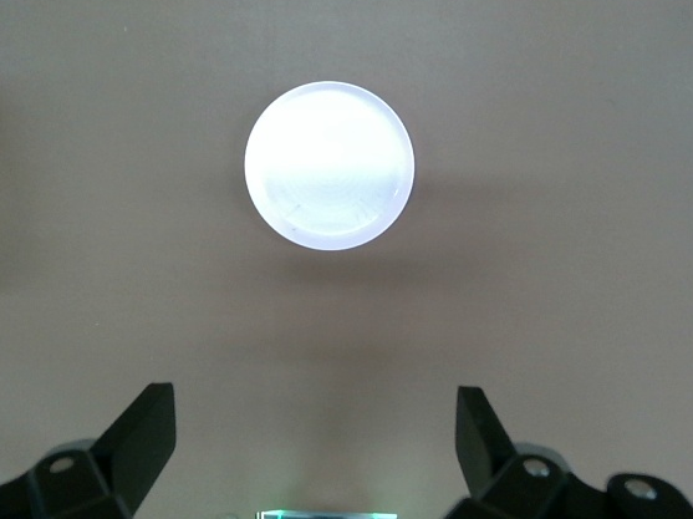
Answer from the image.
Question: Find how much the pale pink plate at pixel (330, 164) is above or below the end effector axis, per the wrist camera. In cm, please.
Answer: up: 8.0

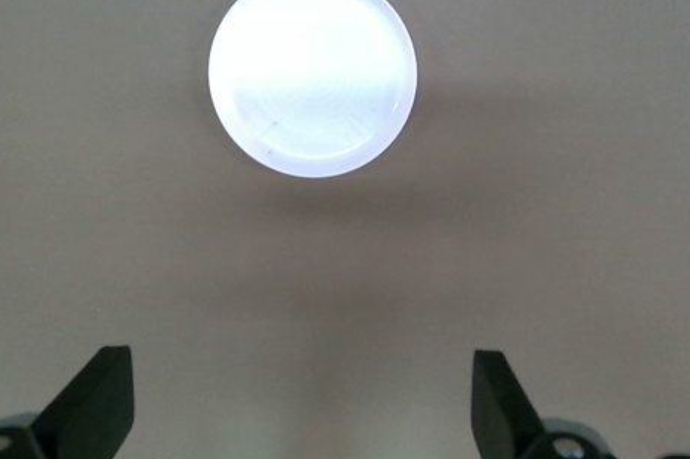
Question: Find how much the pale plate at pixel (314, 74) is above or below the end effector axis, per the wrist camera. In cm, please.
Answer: up: 8.8

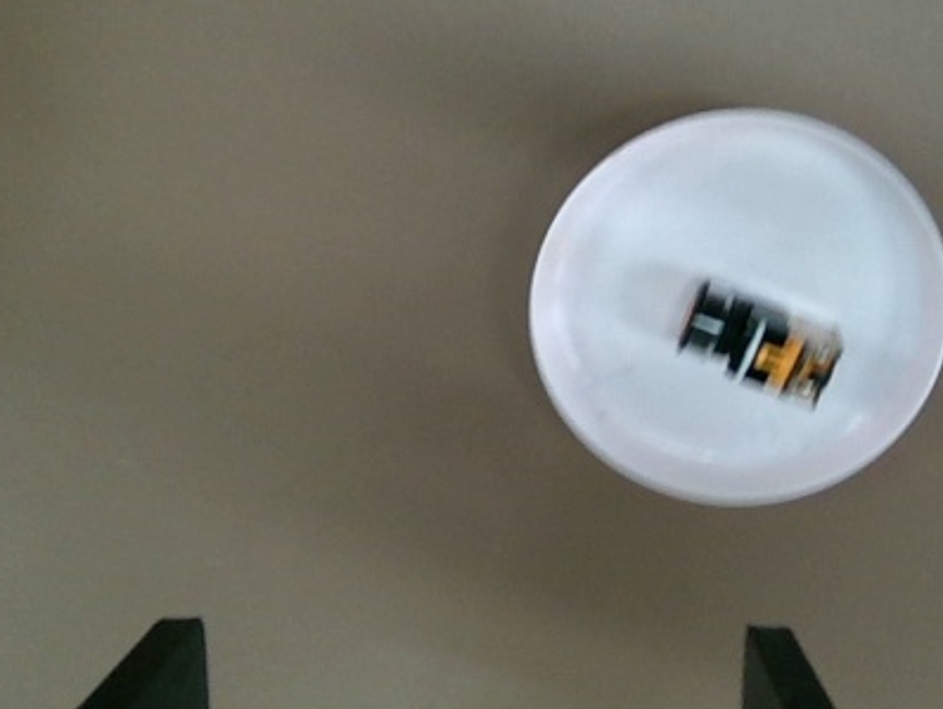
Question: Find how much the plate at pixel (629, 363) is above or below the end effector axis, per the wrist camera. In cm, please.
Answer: up: 0.4

